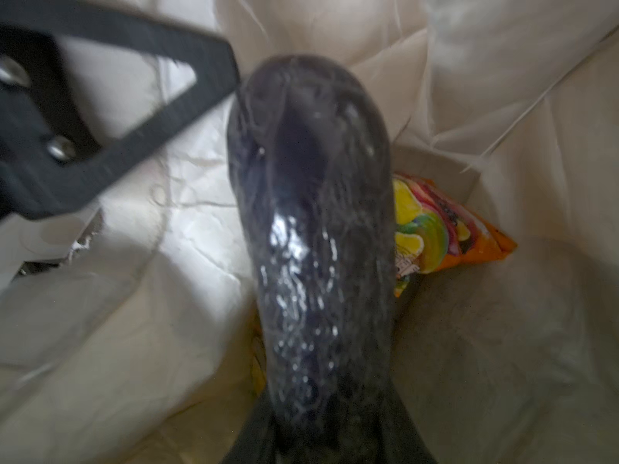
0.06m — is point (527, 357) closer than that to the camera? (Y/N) N.
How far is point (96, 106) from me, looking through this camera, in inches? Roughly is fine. Point (96, 106) has a depth from the camera of 4in.
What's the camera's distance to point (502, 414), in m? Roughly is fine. Point (502, 414) is at a depth of 0.15m.
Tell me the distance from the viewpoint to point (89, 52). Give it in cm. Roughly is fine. The z-distance from the camera to point (89, 52) is 9cm.
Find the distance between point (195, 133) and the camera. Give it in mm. The camera sees point (195, 133) at a depth of 103mm.
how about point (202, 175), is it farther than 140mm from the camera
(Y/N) N.
